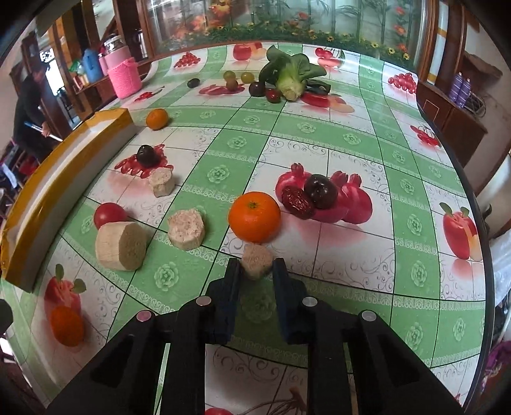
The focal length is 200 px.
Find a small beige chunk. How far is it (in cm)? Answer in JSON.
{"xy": [256, 260], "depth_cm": 11.9}
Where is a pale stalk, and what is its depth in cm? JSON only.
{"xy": [290, 78], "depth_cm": 24.3}
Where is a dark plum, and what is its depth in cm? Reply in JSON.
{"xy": [148, 155], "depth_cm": 17.8}
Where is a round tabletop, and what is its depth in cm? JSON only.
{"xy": [319, 255], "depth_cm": 13.1}
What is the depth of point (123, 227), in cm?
11.5
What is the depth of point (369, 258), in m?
0.13
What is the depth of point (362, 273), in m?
0.12
